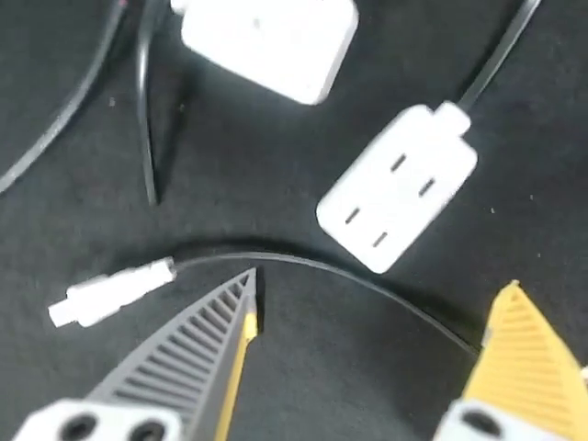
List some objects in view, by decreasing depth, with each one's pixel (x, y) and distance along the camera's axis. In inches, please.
- black cable: [182, 264]; 6.9 in
- white cable connector: [88, 302]; 6.5 in
- black cable: [115, 17]; 6.0 in
- black cable: [152, 14]; 5.7 in
- white power outlet: [410, 172]; 5.4 in
- black cable: [520, 21]; 5.2 in
- white power adapter: [296, 50]; 5.0 in

